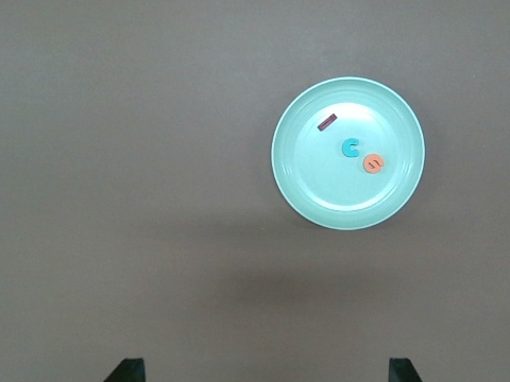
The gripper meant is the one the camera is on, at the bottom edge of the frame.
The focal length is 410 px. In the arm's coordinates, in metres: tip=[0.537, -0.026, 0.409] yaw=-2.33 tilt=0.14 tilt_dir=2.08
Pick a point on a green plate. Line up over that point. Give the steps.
Green plate: pixel (318, 195)
Going straight down, the gripper lands at: (299, 192)
Error right in the picture ≈ 0.026 m
Error up in the picture ≈ -0.006 m
Picture right, in the arm's axes = (cos(yaw), sin(yaw)) = (cos(-2.33), sin(-2.33)) = (-0.688, -0.725)
Picture up, in the arm's axes = (-sin(yaw), cos(yaw)) = (0.725, -0.688)
Move = error right × picture right + error up × picture up = 0.026 × (-0.688, -0.725) + (-0.006) × (0.725, -0.688) = (-0.022, -0.015) m
Goal = tip + move = (0.537, -0.026) + (-0.022, -0.015) = (0.515, -0.041) m
Length of the move = √((-0.022)² + (-0.015)²) = 0.027 m
Lined up to begin with (within 0.02 m)? 0.027 ≥ 0.02, so no
